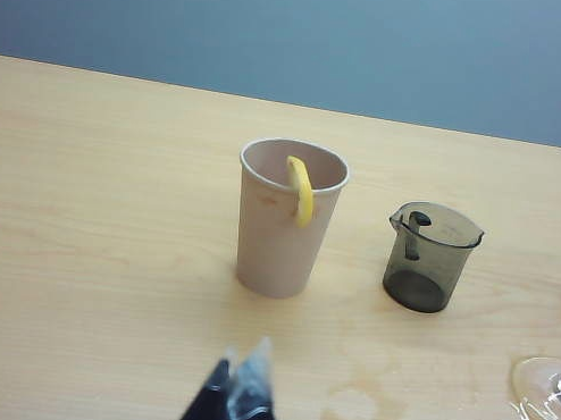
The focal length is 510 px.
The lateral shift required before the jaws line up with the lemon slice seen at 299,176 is 0.6 inches right.
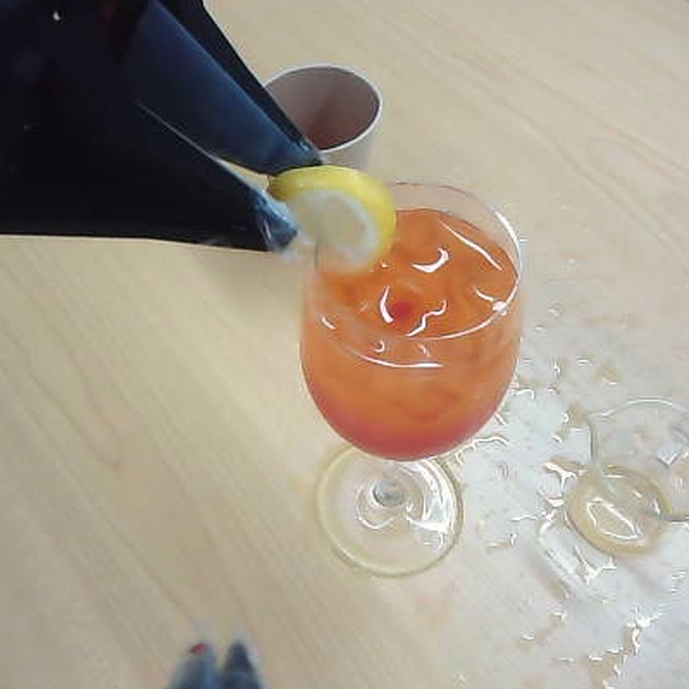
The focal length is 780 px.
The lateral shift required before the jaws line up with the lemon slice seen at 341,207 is 0.8 inches right.
